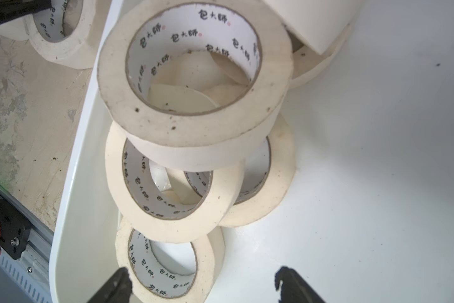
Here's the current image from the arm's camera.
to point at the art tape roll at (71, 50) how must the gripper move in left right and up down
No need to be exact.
16 cm left and 8 cm up
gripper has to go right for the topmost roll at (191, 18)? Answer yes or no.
no
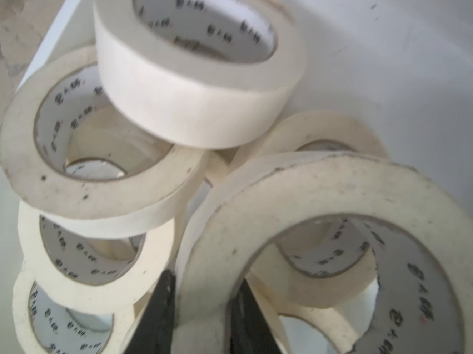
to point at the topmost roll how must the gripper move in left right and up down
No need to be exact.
1 cm left and 7 cm up
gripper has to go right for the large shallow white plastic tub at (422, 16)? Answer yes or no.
yes
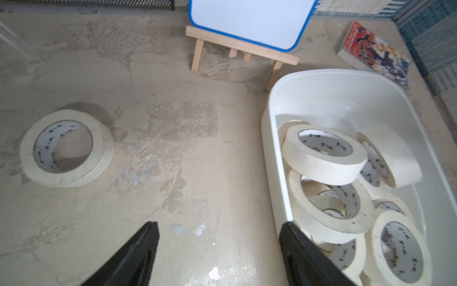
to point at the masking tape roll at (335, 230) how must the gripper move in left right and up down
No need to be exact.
14 cm right and 10 cm down
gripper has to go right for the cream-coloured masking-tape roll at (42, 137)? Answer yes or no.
no
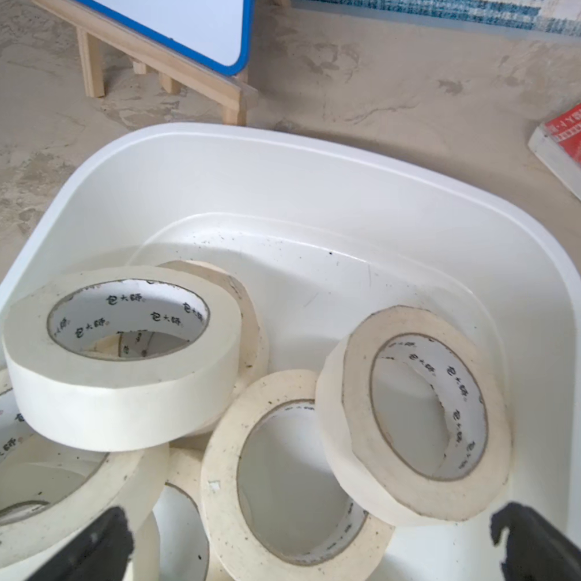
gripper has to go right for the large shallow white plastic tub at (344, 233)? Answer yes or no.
yes
